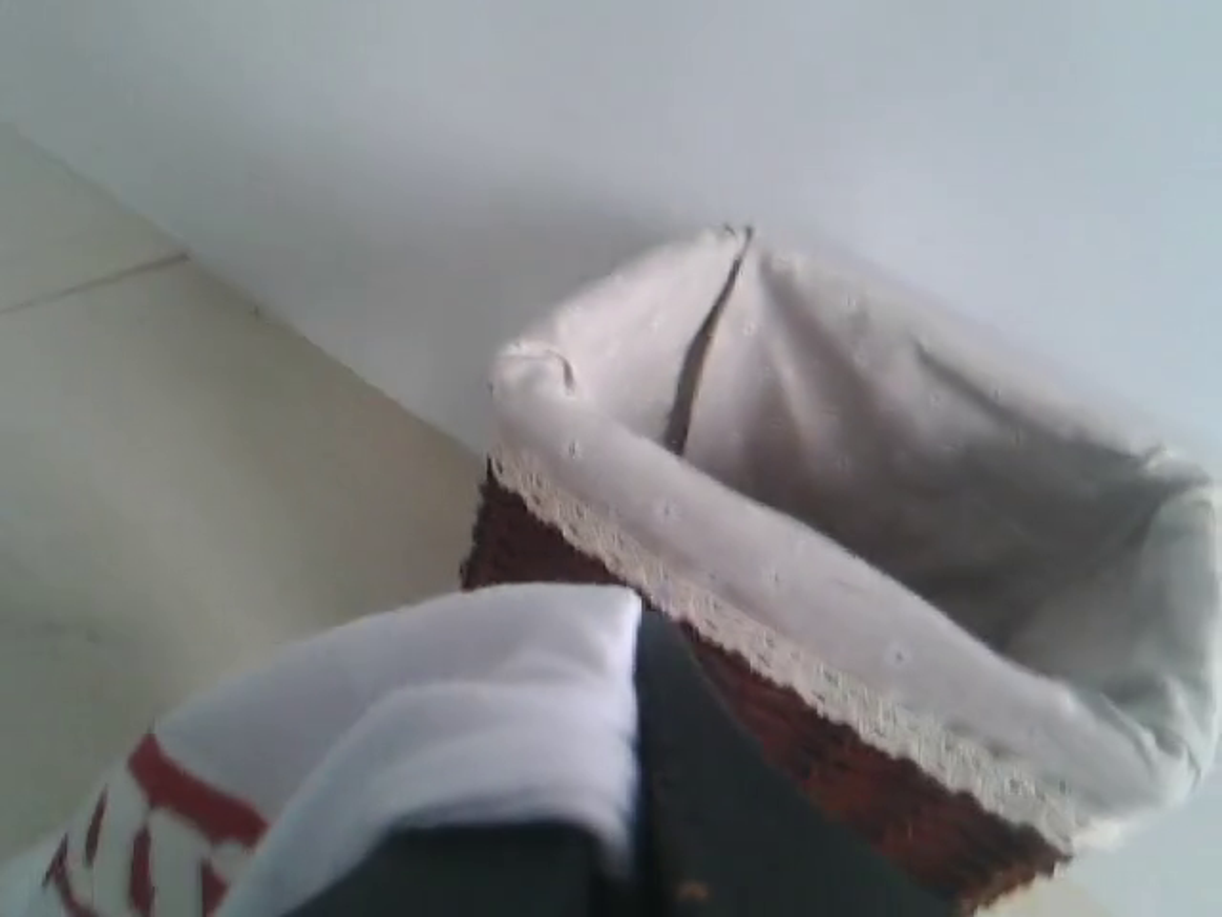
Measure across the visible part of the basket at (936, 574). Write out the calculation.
True size ≈ 30.0 cm
Edges: (534, 331), (1204, 771)
Size in pixels = √((1204 − 534)² + (771 − 331)²) = 802 px
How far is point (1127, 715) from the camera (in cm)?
32.2
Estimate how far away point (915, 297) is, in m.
0.57
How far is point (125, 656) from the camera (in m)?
0.65
